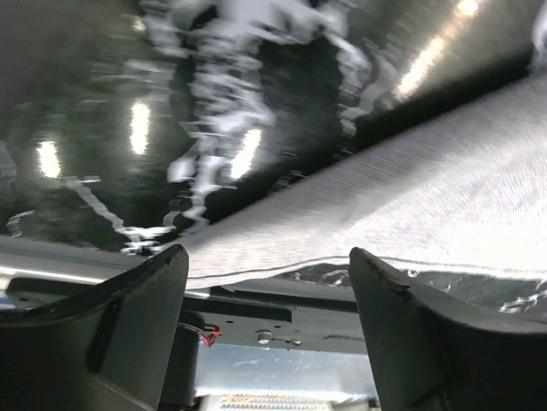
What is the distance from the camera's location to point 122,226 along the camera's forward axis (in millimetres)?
167

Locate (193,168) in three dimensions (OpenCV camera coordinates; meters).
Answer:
(-0.032, -0.016, 0.132)

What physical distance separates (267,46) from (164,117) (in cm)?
4.3

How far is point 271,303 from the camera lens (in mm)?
259

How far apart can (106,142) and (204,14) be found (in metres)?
0.062

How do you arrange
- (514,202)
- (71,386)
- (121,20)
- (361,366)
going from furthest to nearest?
(361,366) → (514,202) → (121,20) → (71,386)

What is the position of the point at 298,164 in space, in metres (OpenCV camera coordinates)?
(0.009, -0.017, 0.131)

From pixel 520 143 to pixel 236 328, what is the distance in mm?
253

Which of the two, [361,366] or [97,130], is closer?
[97,130]

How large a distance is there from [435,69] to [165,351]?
0.417 feet

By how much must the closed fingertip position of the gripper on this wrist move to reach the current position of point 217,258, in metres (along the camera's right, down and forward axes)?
(-0.026, 0.004, 0.011)

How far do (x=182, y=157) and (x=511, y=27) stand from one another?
11.0cm

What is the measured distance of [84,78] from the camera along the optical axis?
9.9 cm

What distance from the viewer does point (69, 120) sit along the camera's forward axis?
4.42 inches

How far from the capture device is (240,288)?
9.42 inches

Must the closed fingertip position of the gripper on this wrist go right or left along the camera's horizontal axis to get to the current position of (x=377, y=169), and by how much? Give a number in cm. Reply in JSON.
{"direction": "right", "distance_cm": 4.0}

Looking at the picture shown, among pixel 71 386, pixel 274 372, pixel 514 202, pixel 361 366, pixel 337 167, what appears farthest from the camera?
pixel 274 372

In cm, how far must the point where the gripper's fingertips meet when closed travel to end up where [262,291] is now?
10.6

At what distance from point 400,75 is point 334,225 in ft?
0.242

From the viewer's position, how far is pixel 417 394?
8.4cm

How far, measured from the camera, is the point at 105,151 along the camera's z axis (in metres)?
0.125

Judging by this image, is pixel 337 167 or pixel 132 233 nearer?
pixel 337 167

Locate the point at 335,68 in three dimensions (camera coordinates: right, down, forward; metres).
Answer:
(0.018, -0.041, 0.097)

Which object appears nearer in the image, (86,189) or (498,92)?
(498,92)

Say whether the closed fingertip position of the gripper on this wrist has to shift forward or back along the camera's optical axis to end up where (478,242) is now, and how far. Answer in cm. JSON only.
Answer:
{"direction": "forward", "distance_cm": 3.4}

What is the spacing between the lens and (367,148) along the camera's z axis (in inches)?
4.89

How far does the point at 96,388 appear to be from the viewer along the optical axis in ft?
0.233
